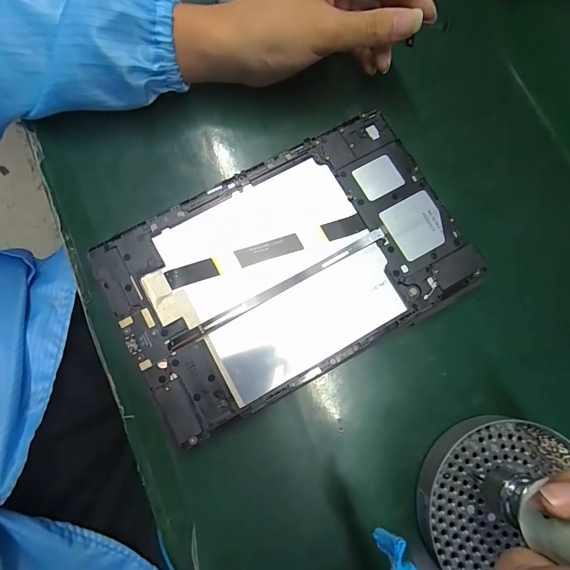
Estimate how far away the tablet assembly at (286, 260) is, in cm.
24.7
